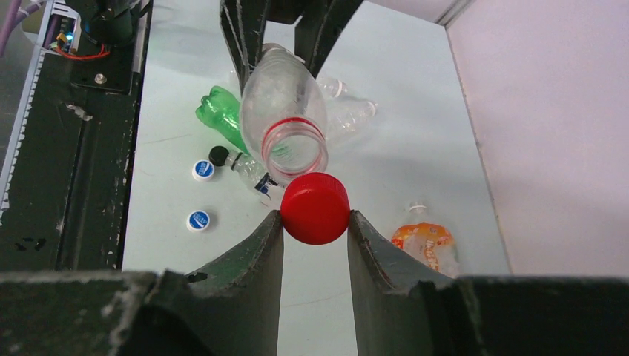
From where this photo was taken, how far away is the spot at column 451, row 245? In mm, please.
555 mm.
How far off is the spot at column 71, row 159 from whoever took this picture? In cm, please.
40.8 cm.
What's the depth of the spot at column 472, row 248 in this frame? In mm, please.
645 mm.
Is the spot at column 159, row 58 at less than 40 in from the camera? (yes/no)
Yes.
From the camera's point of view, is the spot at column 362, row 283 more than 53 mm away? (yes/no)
Yes.
